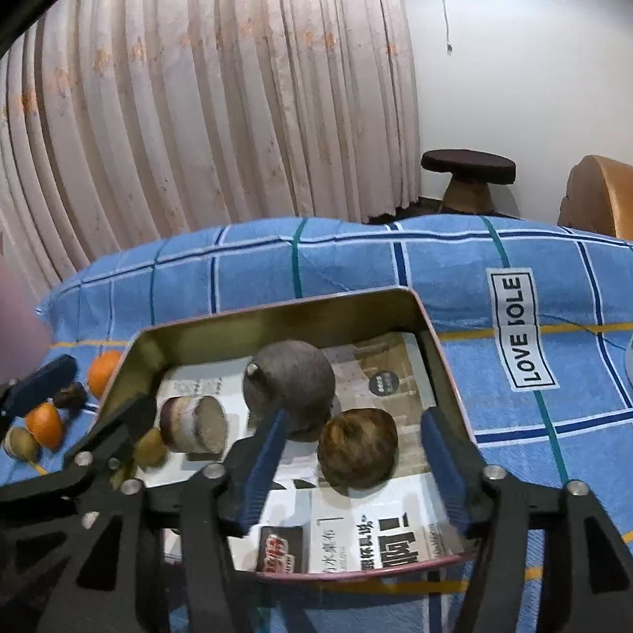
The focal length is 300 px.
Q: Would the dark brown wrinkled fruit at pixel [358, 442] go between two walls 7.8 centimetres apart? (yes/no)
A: Yes.
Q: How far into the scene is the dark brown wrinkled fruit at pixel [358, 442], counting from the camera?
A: Around 13.0 centimetres.
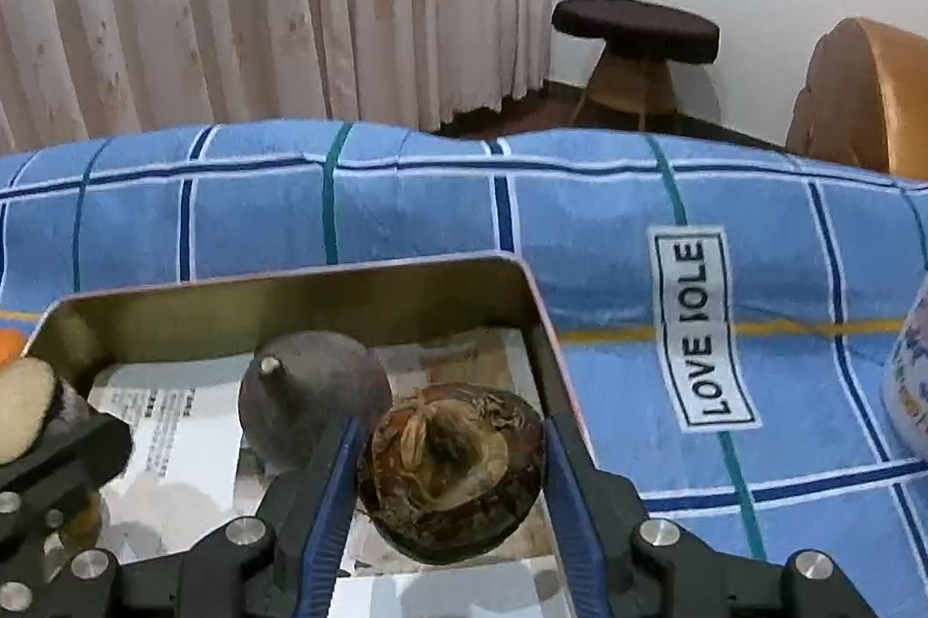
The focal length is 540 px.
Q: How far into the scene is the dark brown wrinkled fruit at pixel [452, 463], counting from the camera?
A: Around 10.0 centimetres.
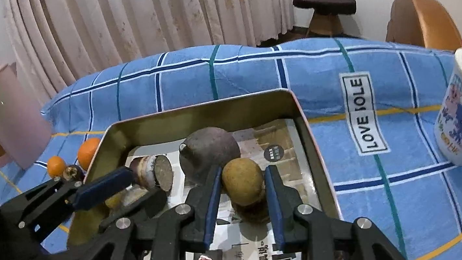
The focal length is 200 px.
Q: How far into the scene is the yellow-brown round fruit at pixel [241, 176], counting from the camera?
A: Around 11.1 centimetres.
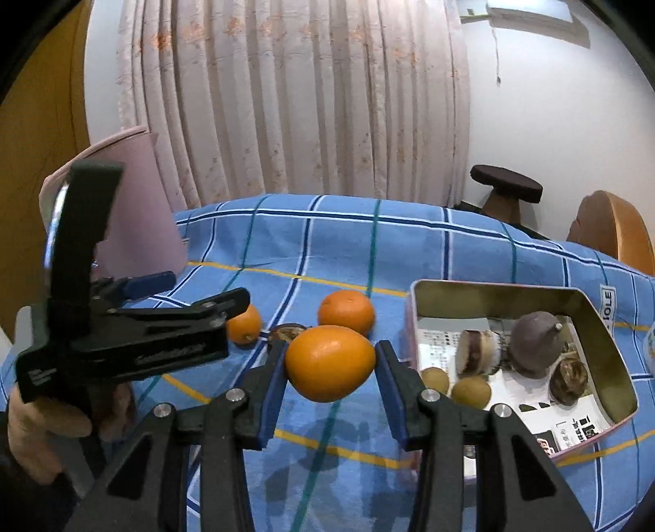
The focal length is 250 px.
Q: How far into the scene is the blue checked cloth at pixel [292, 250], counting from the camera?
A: Around 28.8 centimetres.
